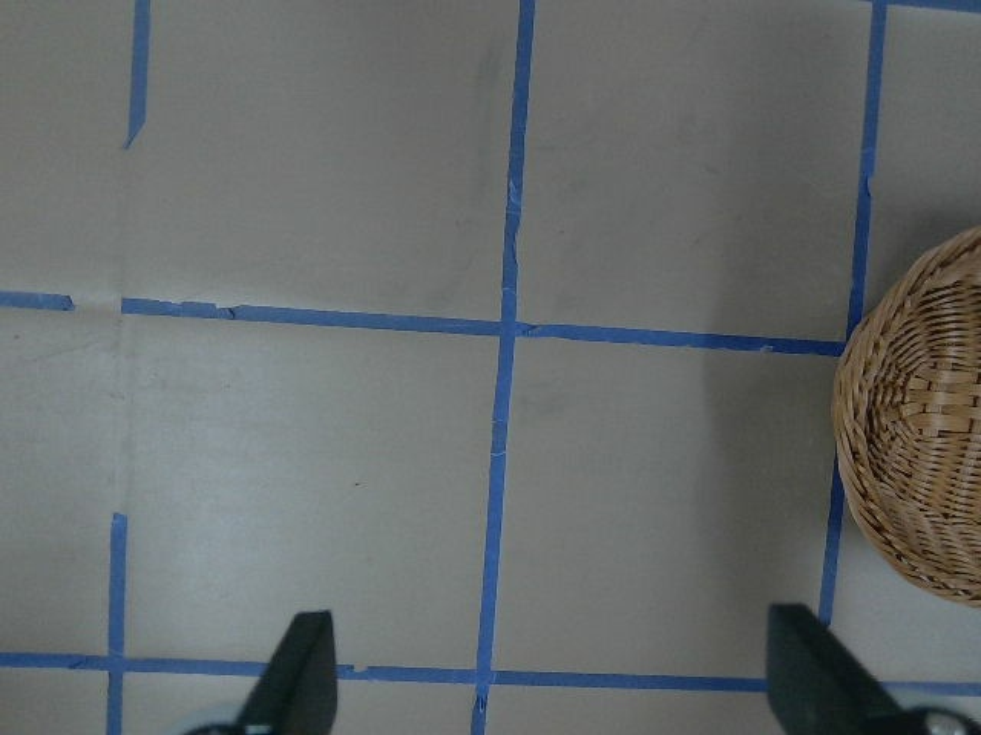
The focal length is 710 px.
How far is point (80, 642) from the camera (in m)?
0.471
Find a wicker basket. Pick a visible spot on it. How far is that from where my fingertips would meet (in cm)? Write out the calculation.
Where the fingertips would meet: pixel (546, 623), depth ~ 16.0 cm
Wicker basket: pixel (908, 382), depth ~ 47.7 cm
Ahead = object depth - fingertip depth = 47.7 - 16.0 = 31.7 cm
Right of the fingertips ~ 26.6 cm
Down from the fingertips ~ -4.8 cm
Straight-line distance = sqrt(ahead**2 + right**2 + down**2) = sqrt(31.7**2 + 26.6**2 + (-4.8)**2) = 41.7 cm
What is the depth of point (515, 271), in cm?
47.2
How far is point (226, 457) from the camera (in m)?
0.469
